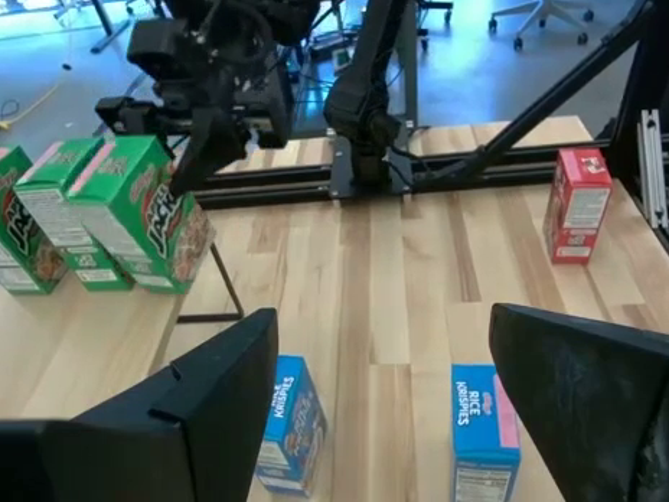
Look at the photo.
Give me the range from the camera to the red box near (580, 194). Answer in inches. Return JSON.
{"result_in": 19.7}
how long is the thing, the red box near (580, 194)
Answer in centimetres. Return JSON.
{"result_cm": 13.6}
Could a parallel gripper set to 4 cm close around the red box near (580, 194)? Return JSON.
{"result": false}
